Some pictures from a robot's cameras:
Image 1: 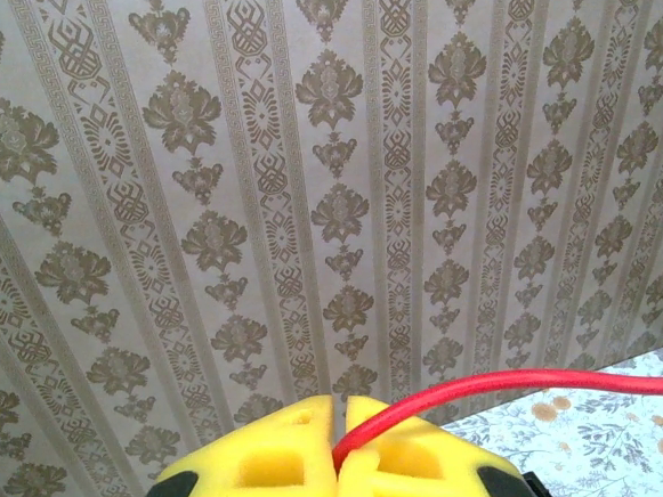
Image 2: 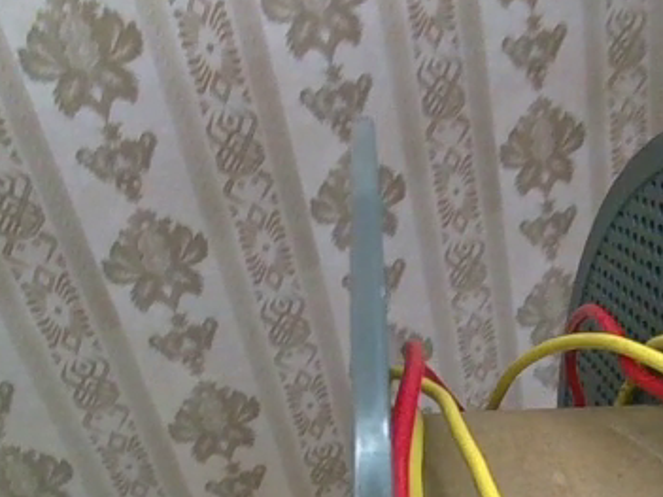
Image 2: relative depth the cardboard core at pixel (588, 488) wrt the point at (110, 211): -35.6 cm
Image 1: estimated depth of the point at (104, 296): 46.3 cm
